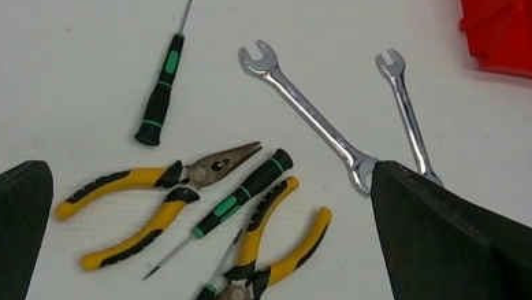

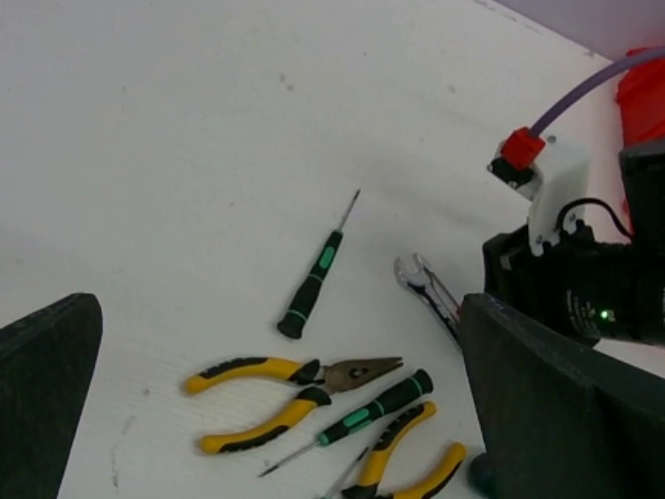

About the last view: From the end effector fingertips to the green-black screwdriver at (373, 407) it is 30.2 centimeters.
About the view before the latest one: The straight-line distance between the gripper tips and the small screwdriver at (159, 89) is 27.0 centimeters.
